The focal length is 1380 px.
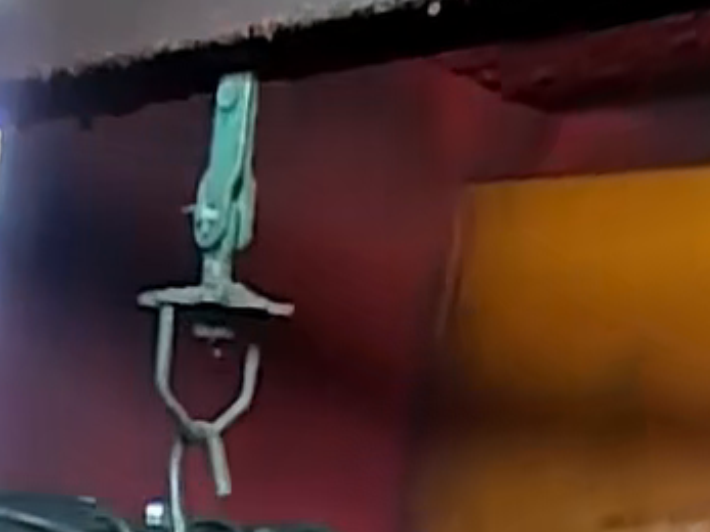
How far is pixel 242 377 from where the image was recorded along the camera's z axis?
0.726 meters

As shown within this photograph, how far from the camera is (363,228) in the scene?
143.0cm

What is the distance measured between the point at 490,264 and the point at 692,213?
221 millimetres

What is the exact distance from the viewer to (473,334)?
1461 millimetres

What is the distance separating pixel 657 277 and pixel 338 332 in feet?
1.092

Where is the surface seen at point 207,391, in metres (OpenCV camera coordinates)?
(-0.077, 0.066, 0.729)

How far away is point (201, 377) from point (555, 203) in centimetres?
76.3

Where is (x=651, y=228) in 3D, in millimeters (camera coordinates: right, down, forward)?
(293, -38, 1352)

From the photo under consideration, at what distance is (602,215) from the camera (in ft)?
4.493

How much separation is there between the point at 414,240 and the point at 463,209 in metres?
0.062

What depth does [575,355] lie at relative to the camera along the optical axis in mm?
1449

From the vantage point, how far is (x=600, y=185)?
1.396m

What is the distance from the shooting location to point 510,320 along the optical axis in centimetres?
144.3

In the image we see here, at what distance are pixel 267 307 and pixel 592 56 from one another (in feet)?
2.788

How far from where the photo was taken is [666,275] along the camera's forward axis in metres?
1.366

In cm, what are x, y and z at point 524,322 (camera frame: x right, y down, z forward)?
(17.8, 5.9, 143.6)

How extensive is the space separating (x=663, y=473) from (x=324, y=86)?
52.5 centimetres

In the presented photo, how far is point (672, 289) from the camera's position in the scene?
137.9 cm
